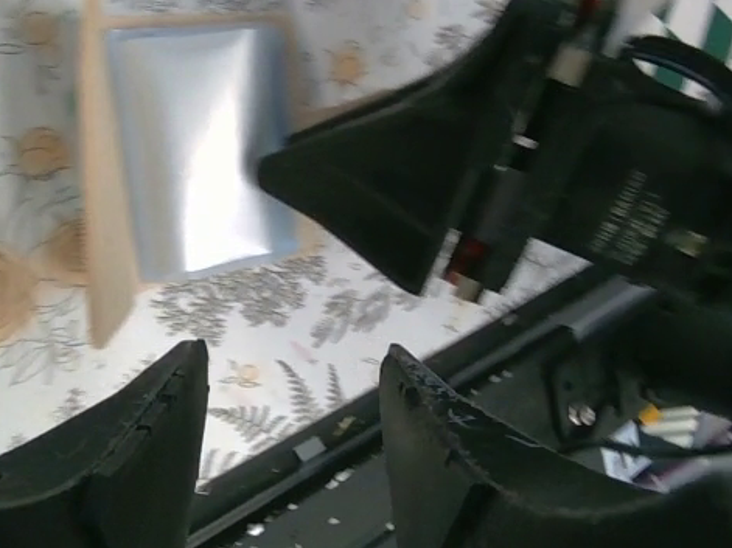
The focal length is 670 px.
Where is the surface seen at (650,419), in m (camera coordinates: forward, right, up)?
(0.474, 0.192, -0.099)

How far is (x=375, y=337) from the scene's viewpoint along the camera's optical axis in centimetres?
33.2

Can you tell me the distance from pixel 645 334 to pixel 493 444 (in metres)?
0.382

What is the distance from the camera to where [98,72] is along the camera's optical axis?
0.239 meters

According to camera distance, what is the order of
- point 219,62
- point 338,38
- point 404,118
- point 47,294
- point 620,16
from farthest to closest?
point 338,38 > point 219,62 > point 47,294 > point 404,118 > point 620,16

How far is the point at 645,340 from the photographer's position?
1.434 ft

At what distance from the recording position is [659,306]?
0.446 m

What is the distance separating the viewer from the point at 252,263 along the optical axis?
0.935 ft

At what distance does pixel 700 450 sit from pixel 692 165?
36.5 centimetres

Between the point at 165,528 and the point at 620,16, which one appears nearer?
the point at 165,528

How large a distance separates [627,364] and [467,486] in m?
0.397

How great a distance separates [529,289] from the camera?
1.292ft

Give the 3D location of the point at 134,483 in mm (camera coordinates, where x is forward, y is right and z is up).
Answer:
(76, -27, -25)

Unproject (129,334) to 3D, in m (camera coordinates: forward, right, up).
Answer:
(0.260, -0.095, -0.024)

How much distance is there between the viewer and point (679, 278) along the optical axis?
0.689 feet

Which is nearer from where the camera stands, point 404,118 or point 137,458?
point 137,458

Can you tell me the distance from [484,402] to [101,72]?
0.859ft

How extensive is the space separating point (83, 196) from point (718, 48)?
42.2cm

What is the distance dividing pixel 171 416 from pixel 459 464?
4.4 centimetres

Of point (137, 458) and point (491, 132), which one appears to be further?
point (491, 132)

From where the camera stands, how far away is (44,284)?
0.783 feet

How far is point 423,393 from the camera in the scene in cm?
10.9

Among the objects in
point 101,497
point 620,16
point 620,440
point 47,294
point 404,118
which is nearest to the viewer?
point 101,497
